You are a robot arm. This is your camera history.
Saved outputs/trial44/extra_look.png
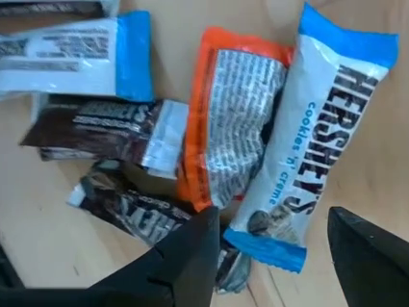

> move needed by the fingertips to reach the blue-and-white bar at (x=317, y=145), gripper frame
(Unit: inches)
0.4 inches right, 1.1 inches up, 0.1 inches forward.
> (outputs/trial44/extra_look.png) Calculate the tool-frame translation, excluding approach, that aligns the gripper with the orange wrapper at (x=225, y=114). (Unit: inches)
0.7 inches left, 1.5 inches up.
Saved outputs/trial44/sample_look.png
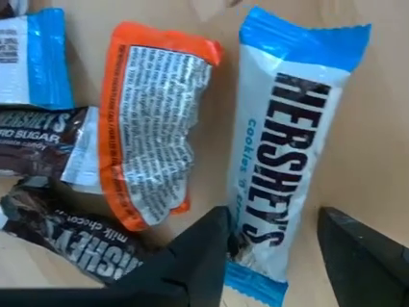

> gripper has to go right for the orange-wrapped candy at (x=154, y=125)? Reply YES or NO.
NO.
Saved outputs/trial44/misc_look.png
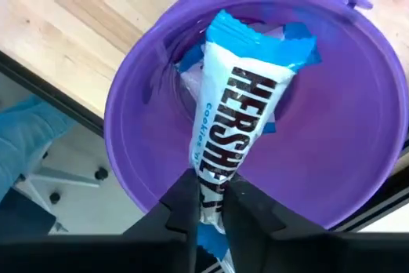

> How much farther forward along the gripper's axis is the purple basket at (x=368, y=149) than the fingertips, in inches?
Approx. 0.9 inches.
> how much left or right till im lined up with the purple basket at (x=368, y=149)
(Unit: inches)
3.1 inches right.
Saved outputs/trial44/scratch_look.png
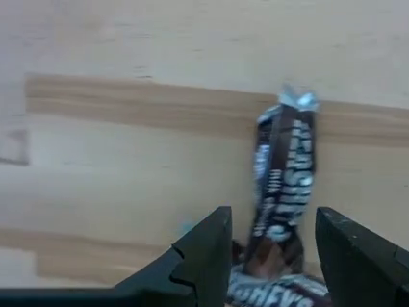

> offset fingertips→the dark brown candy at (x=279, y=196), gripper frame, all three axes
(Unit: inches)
0.0 inches left, 0.2 inches up, 0.6 inches forward.
